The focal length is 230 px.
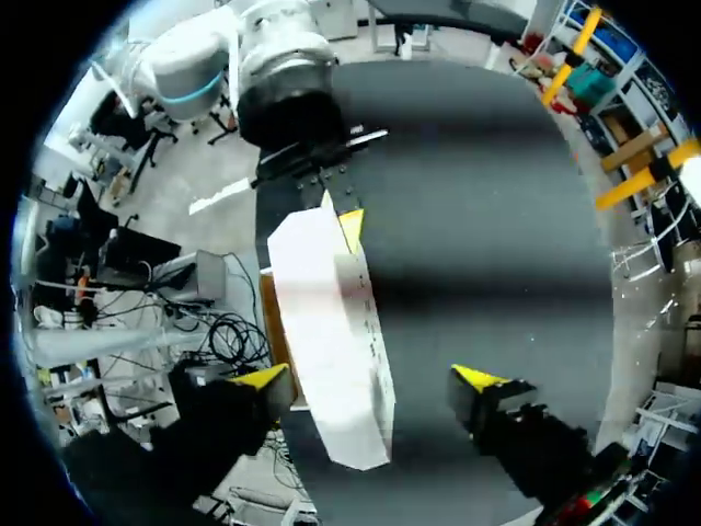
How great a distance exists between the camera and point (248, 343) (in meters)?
0.989

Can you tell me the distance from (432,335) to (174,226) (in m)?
1.903

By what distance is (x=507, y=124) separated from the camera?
330 mm

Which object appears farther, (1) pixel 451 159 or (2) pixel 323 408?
(1) pixel 451 159

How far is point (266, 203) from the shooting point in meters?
0.349

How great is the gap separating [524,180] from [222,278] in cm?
125.9

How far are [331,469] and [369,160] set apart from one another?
529 mm

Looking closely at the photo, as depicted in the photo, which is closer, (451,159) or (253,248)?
(451,159)

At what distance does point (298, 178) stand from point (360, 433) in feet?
0.693

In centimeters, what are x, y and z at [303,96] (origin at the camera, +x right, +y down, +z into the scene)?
(-4.0, -11.7, 10.7)

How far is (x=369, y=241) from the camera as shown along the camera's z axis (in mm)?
326

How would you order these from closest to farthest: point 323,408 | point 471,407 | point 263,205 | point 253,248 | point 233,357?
point 471,407
point 323,408
point 263,205
point 233,357
point 253,248

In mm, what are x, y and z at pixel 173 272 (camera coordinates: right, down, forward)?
(-945, -44, 832)

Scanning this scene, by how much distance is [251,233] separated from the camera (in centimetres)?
117.2

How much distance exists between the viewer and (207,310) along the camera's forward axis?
97.3 cm

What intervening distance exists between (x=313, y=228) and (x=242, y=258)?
1.097 m

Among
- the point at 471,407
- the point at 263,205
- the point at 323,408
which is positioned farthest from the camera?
the point at 263,205

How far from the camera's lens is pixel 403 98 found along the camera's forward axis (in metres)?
0.352

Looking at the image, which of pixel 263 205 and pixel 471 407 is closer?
pixel 471 407

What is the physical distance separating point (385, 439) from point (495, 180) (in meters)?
0.400

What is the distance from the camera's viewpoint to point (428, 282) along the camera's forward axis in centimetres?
31.4

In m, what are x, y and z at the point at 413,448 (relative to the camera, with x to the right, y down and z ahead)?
(0.075, 0.266, 0.289)

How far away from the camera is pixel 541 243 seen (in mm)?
304
